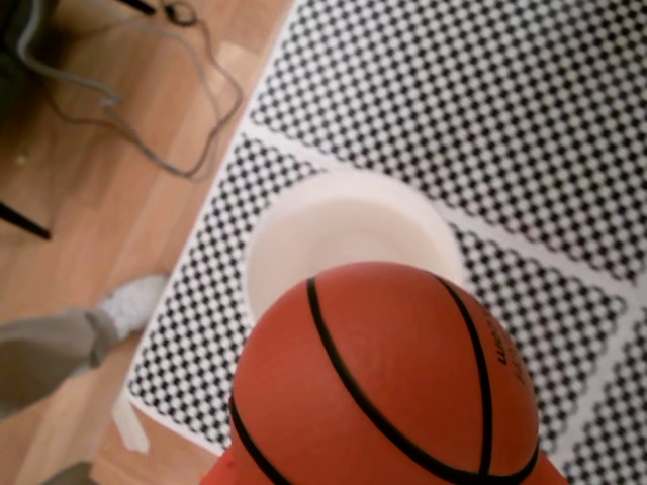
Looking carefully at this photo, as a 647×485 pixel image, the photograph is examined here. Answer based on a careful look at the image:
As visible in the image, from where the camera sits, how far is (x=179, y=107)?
97.9cm

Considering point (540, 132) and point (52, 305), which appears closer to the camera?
point (540, 132)

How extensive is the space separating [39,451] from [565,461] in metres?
1.378

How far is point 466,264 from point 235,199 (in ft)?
0.569

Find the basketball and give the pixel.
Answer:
(388, 378)

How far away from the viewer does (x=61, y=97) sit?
1031 millimetres

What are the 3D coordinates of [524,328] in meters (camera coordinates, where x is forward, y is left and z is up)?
(0.238, -0.137, -0.055)

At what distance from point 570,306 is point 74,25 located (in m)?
1.395

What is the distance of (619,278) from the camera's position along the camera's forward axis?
0.231 meters

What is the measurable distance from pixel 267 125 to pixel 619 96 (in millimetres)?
245

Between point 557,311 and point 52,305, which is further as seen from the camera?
point 52,305

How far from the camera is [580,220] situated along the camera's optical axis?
23.5 centimetres

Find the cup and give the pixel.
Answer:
[304, 231]

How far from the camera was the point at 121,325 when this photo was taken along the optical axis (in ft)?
2.885

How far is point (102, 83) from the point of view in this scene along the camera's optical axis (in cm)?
101.2

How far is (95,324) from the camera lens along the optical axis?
32.55 inches

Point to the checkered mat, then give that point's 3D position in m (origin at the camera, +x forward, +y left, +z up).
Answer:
(485, 90), at (0.246, -0.115, 0.110)

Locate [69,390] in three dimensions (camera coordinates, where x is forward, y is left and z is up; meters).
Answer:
(1.028, 0.742, -0.422)

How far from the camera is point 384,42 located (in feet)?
0.842
